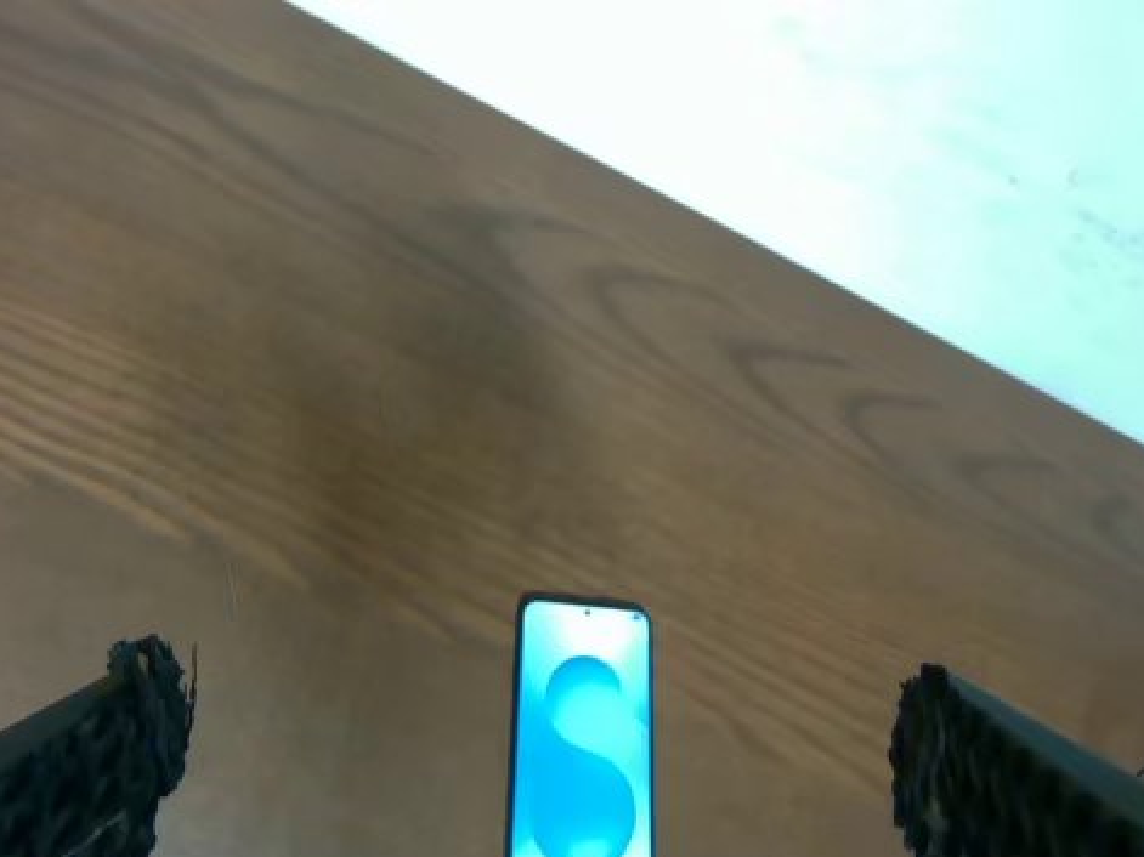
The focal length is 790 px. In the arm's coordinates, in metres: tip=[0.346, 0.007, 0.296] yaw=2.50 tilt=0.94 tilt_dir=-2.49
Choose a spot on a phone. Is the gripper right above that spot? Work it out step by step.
Phone: pixel (579, 763)
Spot straight below the gripper: (293, 777)
Error right in the picture ≈ 0.136 m
Error up in the picture ≈ 0.010 m
Picture right, in the arm's axes = (cos(yaw), sin(yaw)) = (cos(2.50), sin(2.50)) = (-0.801, 0.598)
Picture up, in the arm's axes = (-sin(yaw), cos(yaw)) = (-0.598, -0.801)
Move = error right × picture right + error up × picture up = 0.136 × (-0.801, 0.598) + 0.010 × (-0.598, -0.801) = (-0.115, 0.073) m
Goal = tip + move = (0.346, 0.007) + (-0.115, 0.073) = (0.231, 0.080) m
Distance to move = √((-0.115)² + 0.073²) = 0.136 m
Lined up (within 0.02 m)? 0.136 ≥ 0.02, so no
